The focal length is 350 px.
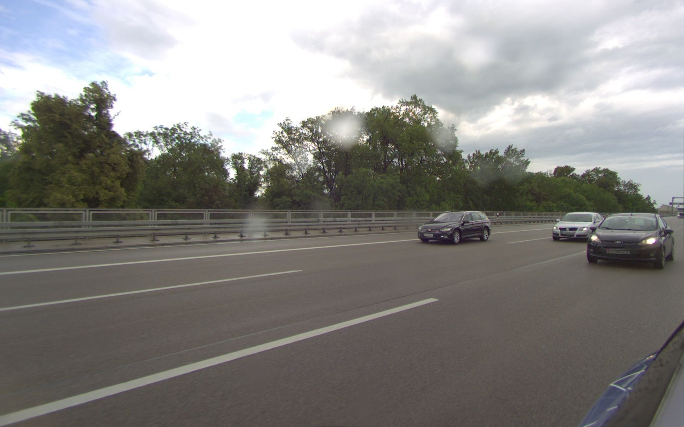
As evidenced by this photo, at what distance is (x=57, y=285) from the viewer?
671 cm

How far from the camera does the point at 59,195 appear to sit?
26.6m

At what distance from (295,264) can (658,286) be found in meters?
7.73

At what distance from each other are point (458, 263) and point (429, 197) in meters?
32.5

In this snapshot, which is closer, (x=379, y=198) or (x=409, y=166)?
(x=379, y=198)

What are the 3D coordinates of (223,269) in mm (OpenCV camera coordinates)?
(-2779, 1404, 8639)

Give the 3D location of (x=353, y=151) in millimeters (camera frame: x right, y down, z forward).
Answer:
(2108, -7148, 44925)

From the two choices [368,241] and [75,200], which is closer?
[368,241]

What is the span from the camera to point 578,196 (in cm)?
7372

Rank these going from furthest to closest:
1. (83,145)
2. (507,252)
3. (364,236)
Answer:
1. (83,145)
2. (364,236)
3. (507,252)

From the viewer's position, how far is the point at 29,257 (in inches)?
413

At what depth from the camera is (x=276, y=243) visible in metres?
14.5

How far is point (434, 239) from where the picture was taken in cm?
1778

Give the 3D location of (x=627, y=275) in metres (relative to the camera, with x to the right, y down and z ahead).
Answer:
(6.68, 1.46, 8.13)

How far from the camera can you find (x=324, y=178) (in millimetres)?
56496

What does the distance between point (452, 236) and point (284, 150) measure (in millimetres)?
35909

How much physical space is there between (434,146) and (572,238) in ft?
83.7

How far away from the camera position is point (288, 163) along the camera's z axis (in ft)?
171

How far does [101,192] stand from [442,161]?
38.1 m

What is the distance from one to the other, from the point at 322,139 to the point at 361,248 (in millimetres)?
43327

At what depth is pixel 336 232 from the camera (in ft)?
68.4

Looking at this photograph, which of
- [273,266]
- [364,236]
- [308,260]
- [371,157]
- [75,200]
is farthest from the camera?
[371,157]

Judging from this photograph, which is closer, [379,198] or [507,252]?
[507,252]
